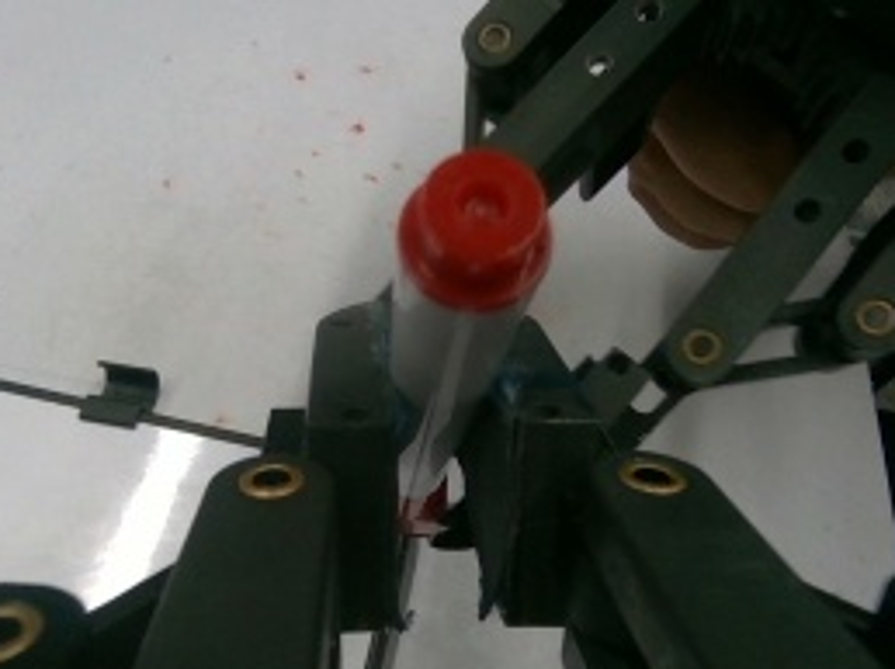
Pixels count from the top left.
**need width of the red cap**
About 13 mm

